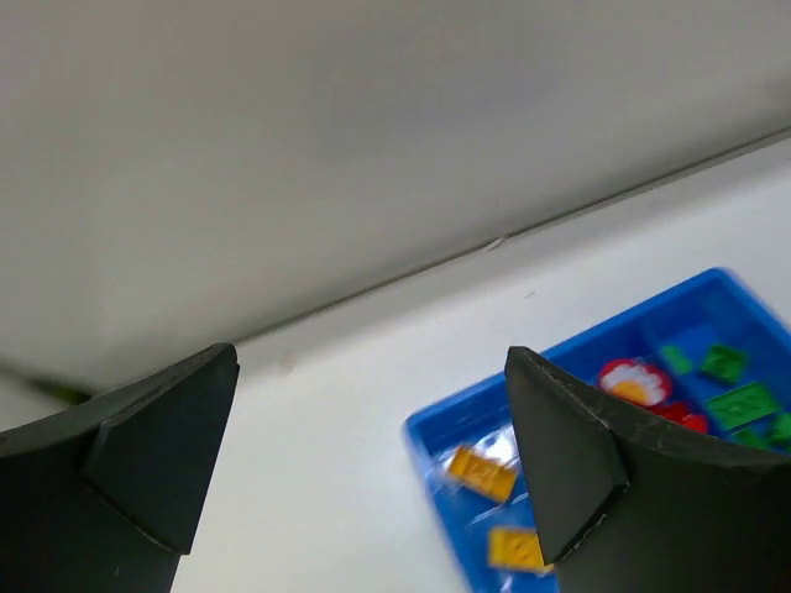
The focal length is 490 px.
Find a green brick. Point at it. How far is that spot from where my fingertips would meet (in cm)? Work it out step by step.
Where the fingertips would meet: at (368, 355), depth ≈ 14.9 cm
Green brick: at (750, 402), depth ≈ 45.9 cm
Ahead = object depth - fingertip depth = 45.9 - 14.9 = 31.0 cm
Right of the fingertips ≈ 35.4 cm
Down from the fingertips ≈ 8.0 cm
Total distance = √(ahead² + right² + down²) = √(31.0² + 35.4² + 8.0²) = 47.7 cm
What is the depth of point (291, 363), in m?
0.63
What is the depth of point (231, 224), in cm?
49.3
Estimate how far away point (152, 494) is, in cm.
9.9
